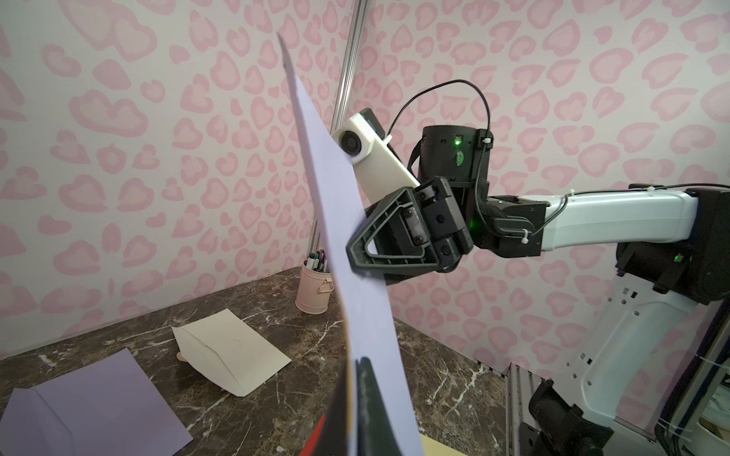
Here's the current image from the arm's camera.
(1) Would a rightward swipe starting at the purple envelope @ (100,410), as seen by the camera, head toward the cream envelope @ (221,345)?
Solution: Yes.
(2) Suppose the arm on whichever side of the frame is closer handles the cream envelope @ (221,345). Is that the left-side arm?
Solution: Yes.
